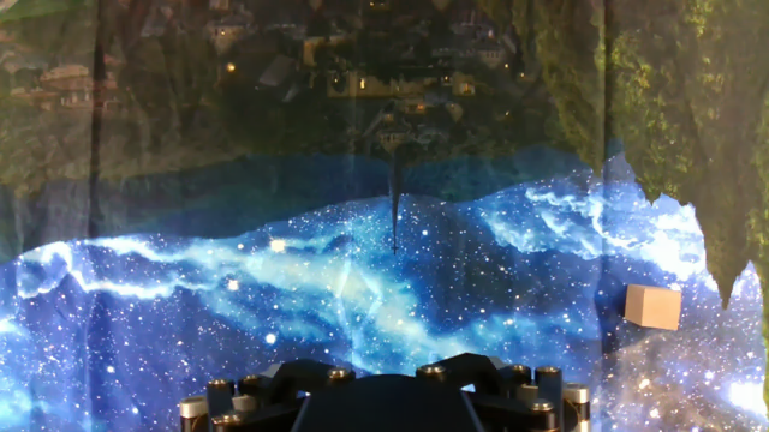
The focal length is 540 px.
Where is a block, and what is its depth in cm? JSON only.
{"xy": [653, 301], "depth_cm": 42.2}
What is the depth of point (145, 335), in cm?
44.5
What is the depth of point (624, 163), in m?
0.449
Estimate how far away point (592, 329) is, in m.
0.452
